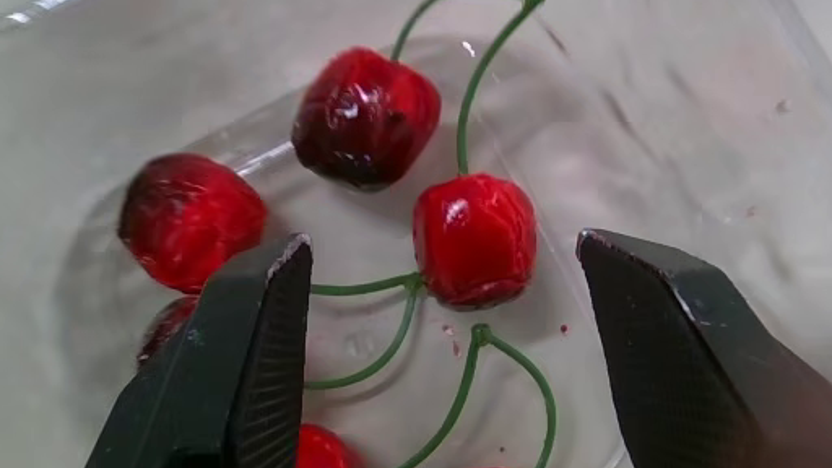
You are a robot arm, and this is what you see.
I need to know whether the red cherry @ column 369, row 111 is narrow enough for fingers that open to 13 millimeters. Is it? Write 1 for yes and 0 for no.
Answer:
0
The green stem @ column 460, row 134 needs to end up where the red cherry @ column 369, row 111 is; how far left/right, up/down and forward/back should it go by the camera's axes? (Unit: millimetres)
Answer:
left: 22, up: 3, back: 17
